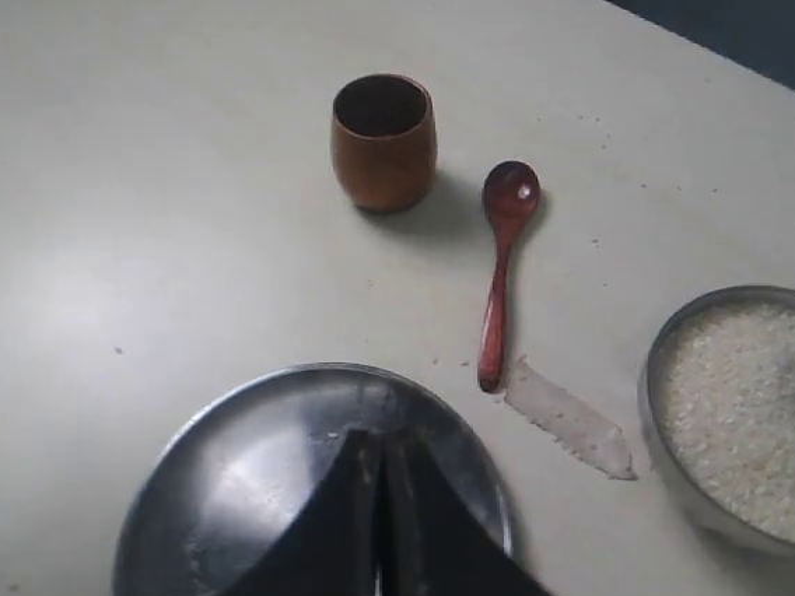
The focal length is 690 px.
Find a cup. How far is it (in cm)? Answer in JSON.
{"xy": [382, 121], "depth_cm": 49.7}
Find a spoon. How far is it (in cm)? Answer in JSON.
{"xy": [510, 186], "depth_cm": 50.3}
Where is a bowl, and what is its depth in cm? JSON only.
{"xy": [703, 508], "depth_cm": 32.9}
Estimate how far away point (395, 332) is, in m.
0.449
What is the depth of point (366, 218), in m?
0.507
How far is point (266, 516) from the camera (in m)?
0.380
